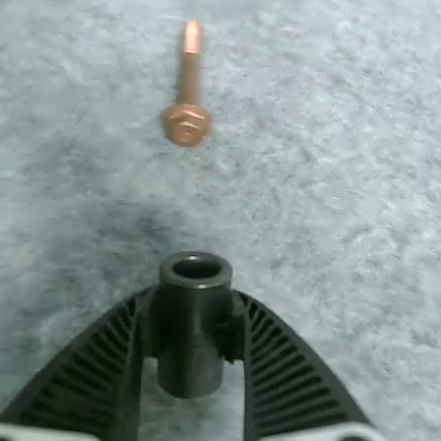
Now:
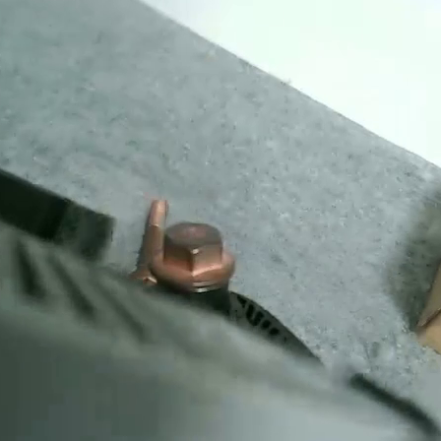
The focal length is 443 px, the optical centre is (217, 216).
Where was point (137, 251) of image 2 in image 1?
[172, 86]
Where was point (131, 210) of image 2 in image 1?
[158, 38]
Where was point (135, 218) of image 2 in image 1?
[164, 46]
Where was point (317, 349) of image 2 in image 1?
[390, 181]
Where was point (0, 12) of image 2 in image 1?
out of view
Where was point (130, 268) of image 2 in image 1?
[164, 105]
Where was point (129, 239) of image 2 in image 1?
[158, 72]
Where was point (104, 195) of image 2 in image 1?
[123, 22]
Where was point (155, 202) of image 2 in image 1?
[185, 24]
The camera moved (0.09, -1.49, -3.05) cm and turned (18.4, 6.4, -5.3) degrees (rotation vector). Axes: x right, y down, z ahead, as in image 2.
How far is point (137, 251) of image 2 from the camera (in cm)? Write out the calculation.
Same point in image 1: (172, 86)
Lens distortion: small
Without the rotation = (172, 86) rotated by (-18.4, -6.4, 5.3) degrees = (129, 225)
Disparity in y = 225 − 251 = -26 px
Pixels from centre = 225 − 216 = 9 px
Depth = (focal length × move down − pixels from centre × move ahead) / disparity = (443 × (-1.49) − 9 × (-3.05)) / (-26) = (-660.07 − (-27.45)) / (-26) = -632.62 / (-26) = 24.3 cm
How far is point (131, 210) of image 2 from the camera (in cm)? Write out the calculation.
Same point in image 1: (158, 38)
Lens distortion: small
Without the rotation = (158, 38) rotated by (-18.4, -6.4, 5.3) degrees = (122, 181)
Disparity in y = 181 − 210 = -29 px
Pixels from centre = 181 − 216 = -35 px
Depth = (focal length × move down − pixels from centre × move ahead) / disparity = (443 × (-1.49) − (-35) × (-3.05)) / (-29) = (-660.07 − 106.75) / (-29) = -766.82 / (-29) = 26.4 cm
